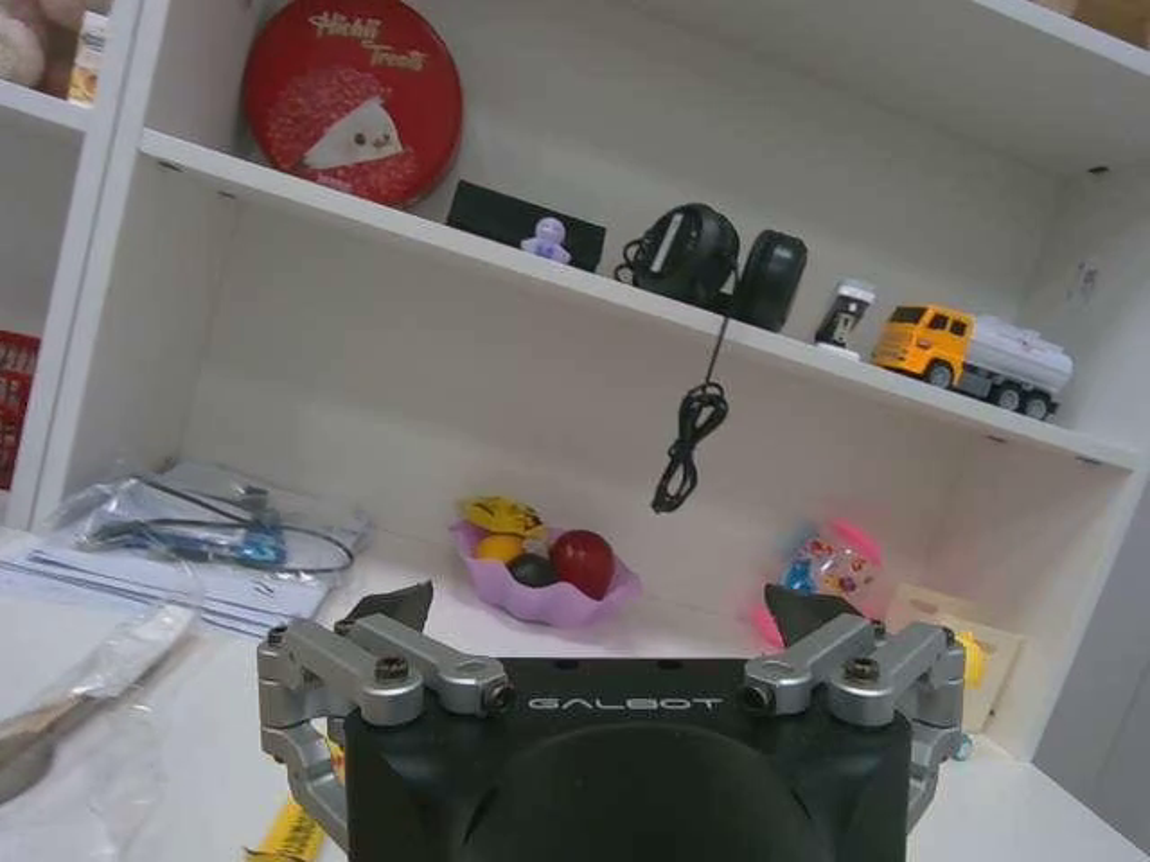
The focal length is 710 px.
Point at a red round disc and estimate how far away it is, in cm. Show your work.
Location: (353, 97)
Endpoints: (245, 103), (460, 103)
Apparent size = 460 - 245 = 215 px
Real size ≈ 21.5 cm
Depth = focal length · real size / apparent size = 710 · 21.5 / 215 = 71.0 cm
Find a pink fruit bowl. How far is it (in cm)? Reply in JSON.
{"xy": [561, 606], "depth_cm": 70.0}
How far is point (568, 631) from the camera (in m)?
0.732
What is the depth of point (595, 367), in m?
0.866
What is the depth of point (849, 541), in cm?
89.0
